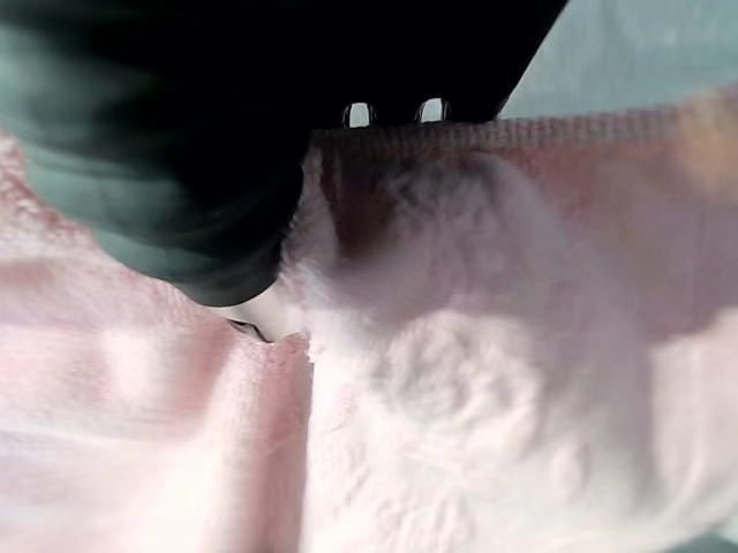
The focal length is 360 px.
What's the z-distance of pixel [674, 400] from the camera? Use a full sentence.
Relative to the camera, pixel [674, 400] sits at a depth of 142 mm.
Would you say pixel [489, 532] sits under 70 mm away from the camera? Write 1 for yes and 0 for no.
0
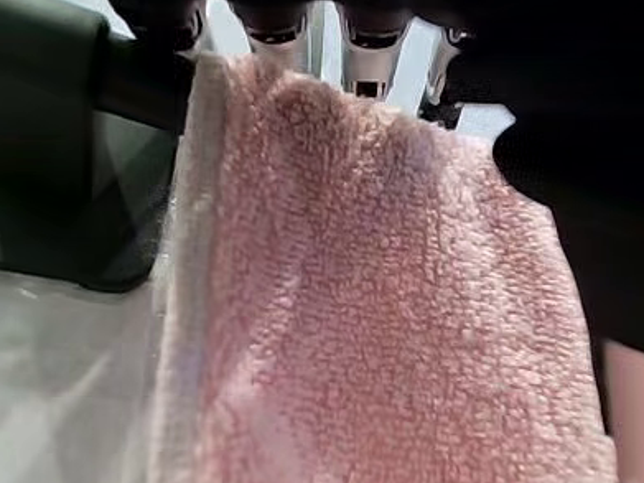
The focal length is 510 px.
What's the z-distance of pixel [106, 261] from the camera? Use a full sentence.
Relative to the camera, pixel [106, 261] sits at a depth of 155 mm.
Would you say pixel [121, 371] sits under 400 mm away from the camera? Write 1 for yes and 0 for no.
1
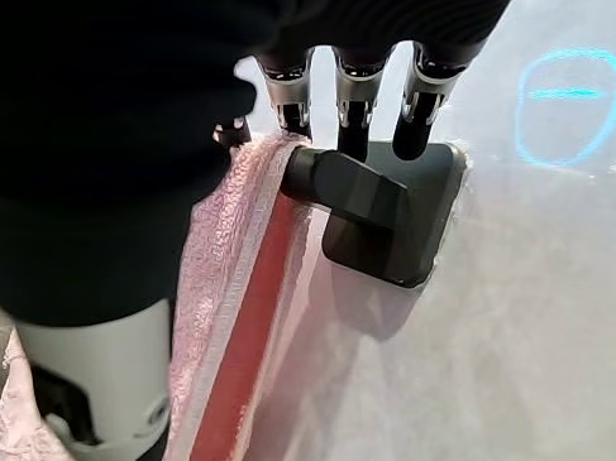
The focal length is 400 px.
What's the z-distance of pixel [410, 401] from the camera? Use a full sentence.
Relative to the camera, pixel [410, 401] sits at a depth of 202 mm.
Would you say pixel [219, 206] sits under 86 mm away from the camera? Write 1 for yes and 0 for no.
0
